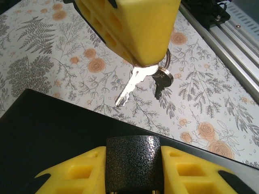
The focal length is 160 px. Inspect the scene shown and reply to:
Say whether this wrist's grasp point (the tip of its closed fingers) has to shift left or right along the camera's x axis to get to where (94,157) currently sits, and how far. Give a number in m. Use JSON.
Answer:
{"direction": "left", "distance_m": 0.020}

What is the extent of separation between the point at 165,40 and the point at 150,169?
6.9cm

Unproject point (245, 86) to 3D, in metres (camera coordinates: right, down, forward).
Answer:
(0.227, -0.022, 0.308)

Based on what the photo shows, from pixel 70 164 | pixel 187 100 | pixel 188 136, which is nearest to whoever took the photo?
pixel 70 164

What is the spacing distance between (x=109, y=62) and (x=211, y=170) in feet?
1.042

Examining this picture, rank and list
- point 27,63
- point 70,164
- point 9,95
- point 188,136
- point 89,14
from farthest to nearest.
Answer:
1. point 27,63
2. point 9,95
3. point 188,136
4. point 89,14
5. point 70,164

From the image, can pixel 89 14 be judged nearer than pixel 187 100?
Yes

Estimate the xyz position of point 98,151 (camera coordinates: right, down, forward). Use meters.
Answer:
(-0.017, 0.029, 0.084)

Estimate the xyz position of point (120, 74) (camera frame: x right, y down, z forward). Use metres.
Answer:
(-0.022, -0.048, 0.337)

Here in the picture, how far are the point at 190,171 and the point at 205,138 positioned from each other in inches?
8.81

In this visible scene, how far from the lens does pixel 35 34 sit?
408 mm

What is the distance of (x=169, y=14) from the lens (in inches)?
3.05

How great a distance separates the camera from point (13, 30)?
0.420m

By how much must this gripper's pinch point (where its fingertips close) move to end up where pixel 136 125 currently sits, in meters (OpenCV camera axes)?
(0.008, 0.016, 0.192)

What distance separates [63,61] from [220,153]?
0.364 metres

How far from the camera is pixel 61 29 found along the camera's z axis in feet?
1.349

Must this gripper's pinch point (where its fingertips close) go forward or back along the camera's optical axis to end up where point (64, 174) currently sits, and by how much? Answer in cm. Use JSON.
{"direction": "back", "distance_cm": 2.5}

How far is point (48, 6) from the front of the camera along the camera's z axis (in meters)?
0.458

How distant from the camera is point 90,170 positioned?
0.223 ft

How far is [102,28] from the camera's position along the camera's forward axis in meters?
0.098

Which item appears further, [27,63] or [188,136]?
[27,63]

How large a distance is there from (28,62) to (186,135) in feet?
1.244

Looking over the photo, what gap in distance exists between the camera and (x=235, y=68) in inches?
12.93

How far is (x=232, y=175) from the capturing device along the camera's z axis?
6.1 centimetres

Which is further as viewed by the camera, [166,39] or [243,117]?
[243,117]

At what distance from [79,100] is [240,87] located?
1.050ft

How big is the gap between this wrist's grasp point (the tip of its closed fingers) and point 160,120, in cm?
20.0
